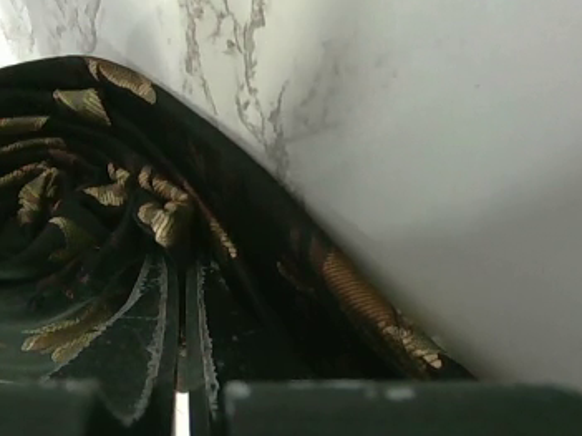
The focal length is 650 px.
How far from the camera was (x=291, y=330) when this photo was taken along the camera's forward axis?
12.5 centimetres

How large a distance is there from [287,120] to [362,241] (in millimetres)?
22

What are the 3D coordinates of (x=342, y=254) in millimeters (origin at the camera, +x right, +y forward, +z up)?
(8, 110, -6)

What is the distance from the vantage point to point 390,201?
0.095 meters

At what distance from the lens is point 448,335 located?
0.100 meters

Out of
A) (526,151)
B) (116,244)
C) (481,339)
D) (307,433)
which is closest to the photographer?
(307,433)

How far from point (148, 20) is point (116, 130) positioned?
3.0cm

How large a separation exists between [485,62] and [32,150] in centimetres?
11.3

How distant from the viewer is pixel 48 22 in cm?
17.1

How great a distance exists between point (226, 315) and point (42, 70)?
84 mm

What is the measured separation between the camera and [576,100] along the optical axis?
6.6 centimetres

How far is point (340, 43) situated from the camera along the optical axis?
8.6 cm

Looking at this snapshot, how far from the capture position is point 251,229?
0.406ft

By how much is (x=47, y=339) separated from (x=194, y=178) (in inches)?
2.01

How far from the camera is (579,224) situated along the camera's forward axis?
0.073m

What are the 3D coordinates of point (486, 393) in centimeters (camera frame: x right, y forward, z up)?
(1.0, 3.6, -0.9)

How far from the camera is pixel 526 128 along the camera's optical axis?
72 mm

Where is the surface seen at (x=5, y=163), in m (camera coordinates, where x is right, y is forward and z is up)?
(-0.068, 0.147, 0.013)

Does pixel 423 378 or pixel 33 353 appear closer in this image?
pixel 423 378

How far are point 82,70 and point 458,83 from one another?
100 mm

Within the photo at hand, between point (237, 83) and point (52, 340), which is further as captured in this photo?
point (52, 340)

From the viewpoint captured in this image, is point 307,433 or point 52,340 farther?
point 52,340

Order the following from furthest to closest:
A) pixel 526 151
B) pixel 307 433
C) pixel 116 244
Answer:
pixel 116 244, pixel 526 151, pixel 307 433
